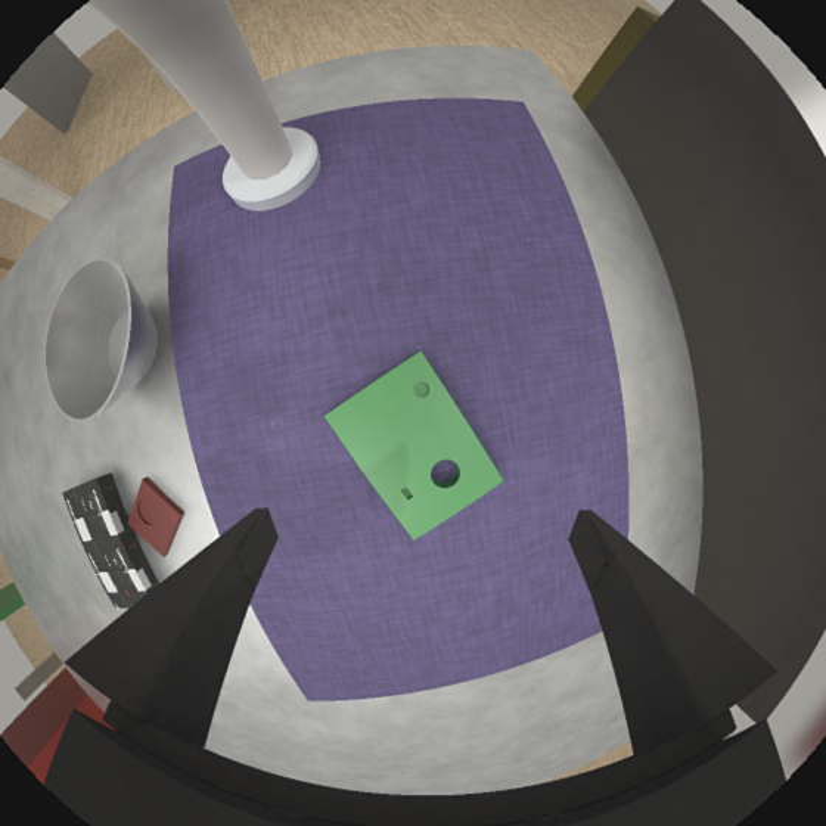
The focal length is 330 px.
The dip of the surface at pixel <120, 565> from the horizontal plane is 0 degrees.
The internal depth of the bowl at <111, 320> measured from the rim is 6.6 cm.
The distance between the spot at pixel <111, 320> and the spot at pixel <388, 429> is 29.5 cm.
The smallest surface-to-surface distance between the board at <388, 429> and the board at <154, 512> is 17.2 cm.
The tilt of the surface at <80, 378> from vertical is 25 degrees.
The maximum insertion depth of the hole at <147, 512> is 0.3 cm.
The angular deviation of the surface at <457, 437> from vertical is 90 degrees.
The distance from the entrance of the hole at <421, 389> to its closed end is 0.5 cm.
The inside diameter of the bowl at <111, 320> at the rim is 12.8 cm.
